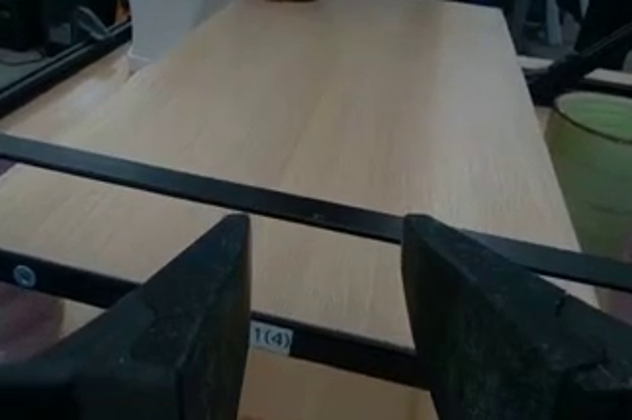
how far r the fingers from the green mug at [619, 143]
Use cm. 36.4 cm
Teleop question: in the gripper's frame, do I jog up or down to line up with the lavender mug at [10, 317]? down
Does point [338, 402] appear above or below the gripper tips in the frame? below
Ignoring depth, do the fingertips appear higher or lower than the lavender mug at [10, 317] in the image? higher
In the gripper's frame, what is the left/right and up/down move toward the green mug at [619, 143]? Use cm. 20.9 cm to the right and 8.6 cm down
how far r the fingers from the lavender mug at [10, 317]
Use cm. 16.8 cm
